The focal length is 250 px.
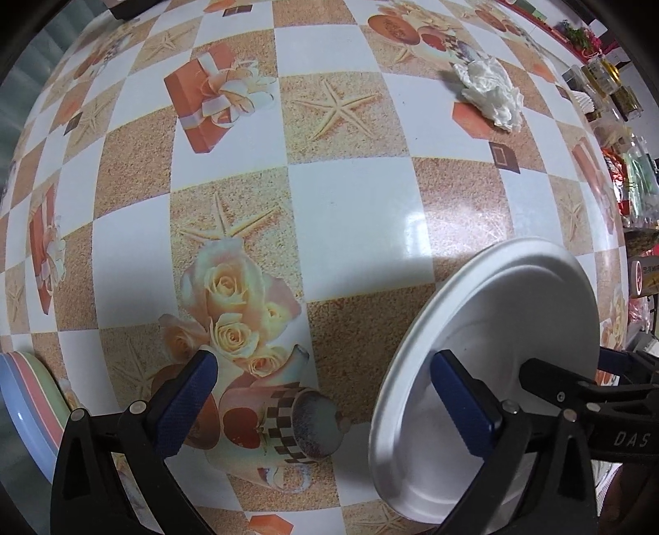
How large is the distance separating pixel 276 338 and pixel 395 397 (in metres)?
0.073

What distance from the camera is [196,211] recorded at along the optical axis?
12.7 centimetres

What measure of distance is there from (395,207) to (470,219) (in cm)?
5.4

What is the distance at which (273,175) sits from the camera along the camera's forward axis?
0.433 ft

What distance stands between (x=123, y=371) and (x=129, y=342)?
23 mm

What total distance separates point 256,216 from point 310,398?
104 mm

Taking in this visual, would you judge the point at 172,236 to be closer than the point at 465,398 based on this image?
No

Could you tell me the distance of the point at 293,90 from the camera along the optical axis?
134 millimetres

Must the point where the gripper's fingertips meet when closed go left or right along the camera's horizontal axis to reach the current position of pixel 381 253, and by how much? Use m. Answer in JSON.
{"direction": "right", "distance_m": 0.031}

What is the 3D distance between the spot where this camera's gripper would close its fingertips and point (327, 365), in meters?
0.011

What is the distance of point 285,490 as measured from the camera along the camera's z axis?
0.410ft

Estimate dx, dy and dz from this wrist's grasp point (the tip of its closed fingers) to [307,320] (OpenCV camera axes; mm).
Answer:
(-9, -13, 1)

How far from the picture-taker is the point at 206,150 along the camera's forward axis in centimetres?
12.8

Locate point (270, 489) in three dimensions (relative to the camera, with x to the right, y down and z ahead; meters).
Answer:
(-0.037, 0.142, 0.124)

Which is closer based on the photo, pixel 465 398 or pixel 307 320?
pixel 465 398

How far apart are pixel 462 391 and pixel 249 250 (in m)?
0.119

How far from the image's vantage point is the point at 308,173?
5.28 inches

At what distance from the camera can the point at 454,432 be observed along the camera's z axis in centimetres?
11.4

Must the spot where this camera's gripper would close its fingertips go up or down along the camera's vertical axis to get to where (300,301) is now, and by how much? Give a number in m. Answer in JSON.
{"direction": "up", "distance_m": 0.024}

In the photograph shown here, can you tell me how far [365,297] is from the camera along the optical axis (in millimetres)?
135

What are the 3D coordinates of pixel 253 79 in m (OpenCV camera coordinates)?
(-0.051, -0.143, 0.132)

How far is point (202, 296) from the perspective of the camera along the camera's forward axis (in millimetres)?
126

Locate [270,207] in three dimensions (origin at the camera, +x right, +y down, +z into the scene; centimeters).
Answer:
(-3.0, -4.0, 13.1)

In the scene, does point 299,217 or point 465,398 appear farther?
point 299,217

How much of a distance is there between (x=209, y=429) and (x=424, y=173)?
0.681 feet
